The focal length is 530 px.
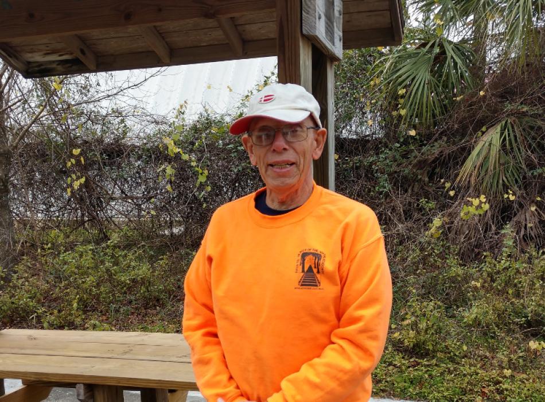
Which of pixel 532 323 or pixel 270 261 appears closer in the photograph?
pixel 270 261

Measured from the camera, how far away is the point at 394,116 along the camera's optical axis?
278 inches

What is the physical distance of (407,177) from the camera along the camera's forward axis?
6.97 m

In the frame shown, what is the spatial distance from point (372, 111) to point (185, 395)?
4.93 meters

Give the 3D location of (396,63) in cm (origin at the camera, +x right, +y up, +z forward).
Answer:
(167, 185, 707)

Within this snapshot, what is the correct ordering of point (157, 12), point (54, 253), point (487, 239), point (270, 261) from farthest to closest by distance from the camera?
point (54, 253), point (487, 239), point (157, 12), point (270, 261)

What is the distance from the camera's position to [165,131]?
745 centimetres

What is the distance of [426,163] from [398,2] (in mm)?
4183

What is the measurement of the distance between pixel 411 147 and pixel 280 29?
505cm

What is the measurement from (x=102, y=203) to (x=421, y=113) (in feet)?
15.2

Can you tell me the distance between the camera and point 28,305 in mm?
5941

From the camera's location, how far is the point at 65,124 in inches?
269

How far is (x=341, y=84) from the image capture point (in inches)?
297

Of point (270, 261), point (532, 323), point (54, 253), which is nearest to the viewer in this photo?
point (270, 261)

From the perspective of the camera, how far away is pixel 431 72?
6926 millimetres

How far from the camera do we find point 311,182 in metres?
1.76

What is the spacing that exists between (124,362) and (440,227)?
4463 millimetres

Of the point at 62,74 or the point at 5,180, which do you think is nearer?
the point at 62,74

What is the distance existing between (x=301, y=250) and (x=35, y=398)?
2.48 meters

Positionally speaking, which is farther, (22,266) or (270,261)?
(22,266)

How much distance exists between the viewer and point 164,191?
24.6ft

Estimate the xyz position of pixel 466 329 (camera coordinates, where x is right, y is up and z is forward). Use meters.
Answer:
(1.80, -1.19, 4.87)

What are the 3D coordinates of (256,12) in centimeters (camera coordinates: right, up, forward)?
(-8, 98, 275)
